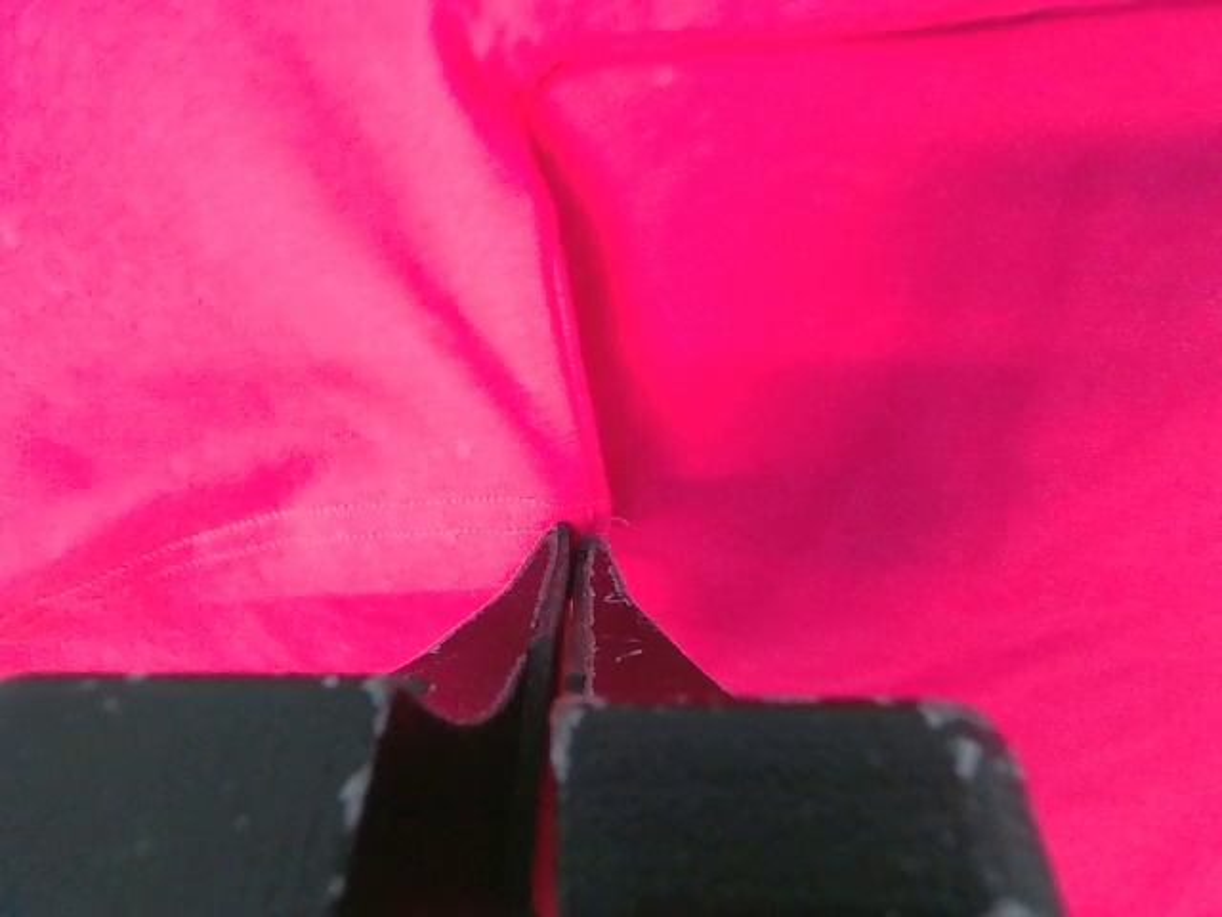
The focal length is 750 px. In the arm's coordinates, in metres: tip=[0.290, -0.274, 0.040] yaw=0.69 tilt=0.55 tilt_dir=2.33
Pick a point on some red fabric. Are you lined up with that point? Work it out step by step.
Red fabric: at (863, 272)
Spot straight below the gripper: (584, 523)
Error right in the picture ~ 0.057 m
Error up in the picture ~ 0.053 m
Picture right, in the arm's axes = (cos(yaw), sin(yaw)) = (cos(0.69), sin(0.69)) = (0.771, 0.637)
Picture up, in the arm's axes = (-sin(yaw), cos(yaw)) = (-0.637, 0.771)
Move = error right * picture right + error up * picture up = 0.057 * (0.771, 0.637) + 0.053 * (-0.637, 0.771) = (0.010, 0.077) m
New position = tip + move = (0.290, -0.274) + (0.010, 0.077) = (0.300, -0.197) m
Distance to move = sqrt(0.010**2 + 0.077**2) = 0.078 m
Lined up (within 0.02 m)? 0.078 >= 0.02, so no
